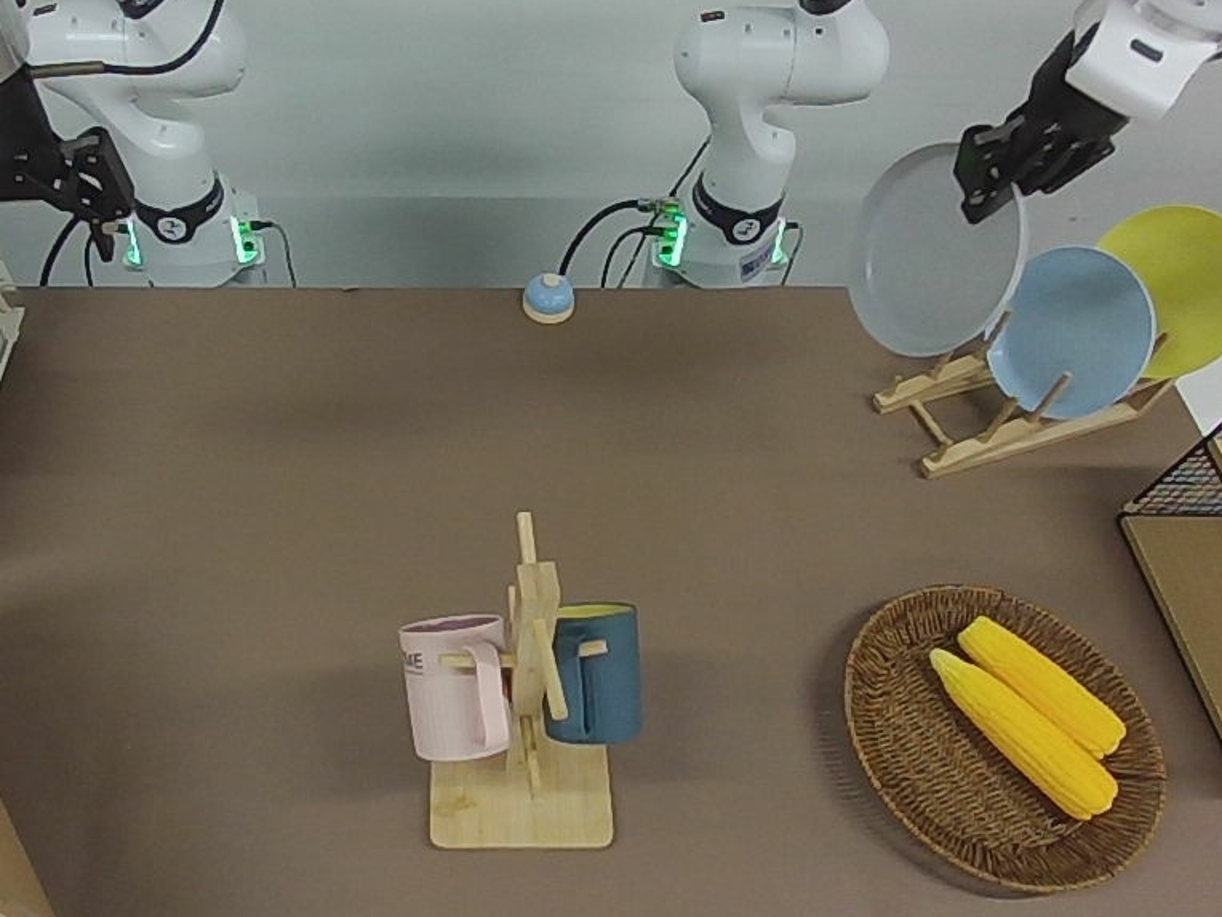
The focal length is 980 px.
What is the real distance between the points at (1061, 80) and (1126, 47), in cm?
6.9
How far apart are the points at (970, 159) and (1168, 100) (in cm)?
15.4
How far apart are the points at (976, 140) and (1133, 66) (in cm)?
12.7
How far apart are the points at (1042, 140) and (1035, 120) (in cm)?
2.6
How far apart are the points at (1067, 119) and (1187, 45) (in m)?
0.086
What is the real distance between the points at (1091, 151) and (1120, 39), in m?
0.164
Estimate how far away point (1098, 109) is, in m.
0.696
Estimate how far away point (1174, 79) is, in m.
0.632
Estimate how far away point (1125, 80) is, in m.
0.631
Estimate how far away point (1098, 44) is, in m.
0.638
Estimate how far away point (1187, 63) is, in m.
0.635
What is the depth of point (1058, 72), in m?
0.706
